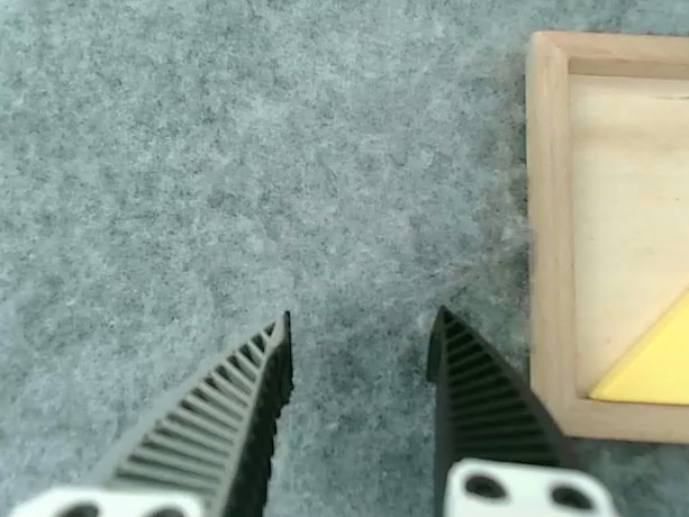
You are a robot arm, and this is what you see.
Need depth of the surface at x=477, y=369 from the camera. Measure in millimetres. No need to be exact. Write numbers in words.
one hundred eight millimetres
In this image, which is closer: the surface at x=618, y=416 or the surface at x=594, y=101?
the surface at x=618, y=416
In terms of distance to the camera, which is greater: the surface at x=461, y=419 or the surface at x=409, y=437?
the surface at x=409, y=437
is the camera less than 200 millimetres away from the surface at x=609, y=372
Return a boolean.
true
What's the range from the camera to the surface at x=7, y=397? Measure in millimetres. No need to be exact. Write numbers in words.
one hundred forty-seven millimetres
